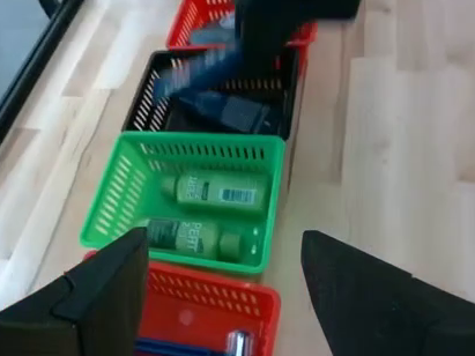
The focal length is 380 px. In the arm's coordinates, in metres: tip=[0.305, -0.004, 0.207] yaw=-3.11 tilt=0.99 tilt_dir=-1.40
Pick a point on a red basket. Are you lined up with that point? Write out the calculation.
Red basket: at (206, 321)
Spot straight below the gripper: (260, 351)
Offset right in the image ≈ -0.043 m
Offset up in the image ≈ 0.033 m
Image right, in the arm's axes = (cos(yaw), sin(yaw)) = (cos(-3.11), sin(-3.11)) = (-1.000, -0.032)
Image up, in the arm's axes = (-sin(yaw), cos(yaw)) = (0.032, -1.000)
Move = offset right · image right + offset up · image up = -0.043 · (-1.000, -0.032) + 0.033 · (0.032, -1.000) = (0.044, -0.032) m
Goal = tip + move = (0.305, -0.004) + (0.044, -0.032) = (0.349, -0.036) m
Length of the move = √(0.044² + (-0.032)²) = 0.054 m
Lined up (within 0.02 m)? 0.054 ≥ 0.02, so no
